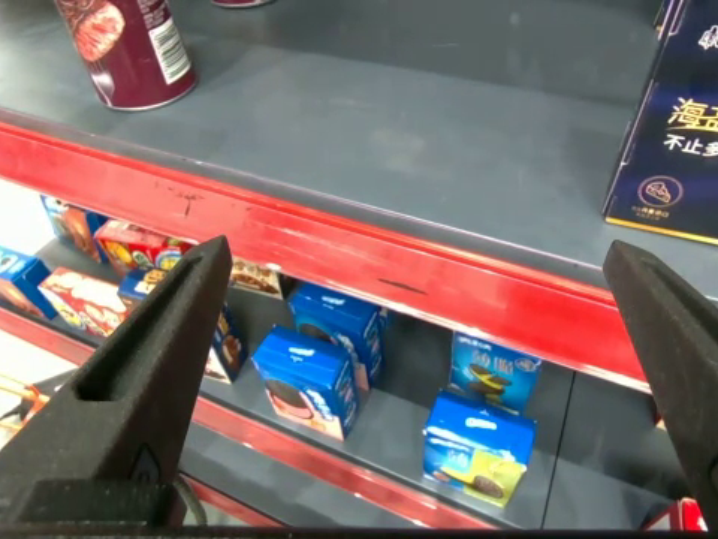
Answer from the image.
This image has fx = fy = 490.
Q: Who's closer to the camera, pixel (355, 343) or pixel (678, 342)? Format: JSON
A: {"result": "pixel (678, 342)"}
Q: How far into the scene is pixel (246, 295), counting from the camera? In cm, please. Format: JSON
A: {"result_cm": 70.5}
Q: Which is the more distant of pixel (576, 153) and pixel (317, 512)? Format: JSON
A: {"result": "pixel (317, 512)"}
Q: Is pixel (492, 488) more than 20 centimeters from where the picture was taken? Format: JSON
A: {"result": true}
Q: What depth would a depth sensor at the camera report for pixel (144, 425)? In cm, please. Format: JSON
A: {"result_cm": 7.8}
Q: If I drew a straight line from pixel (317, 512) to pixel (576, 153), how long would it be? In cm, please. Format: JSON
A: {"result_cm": 52.0}
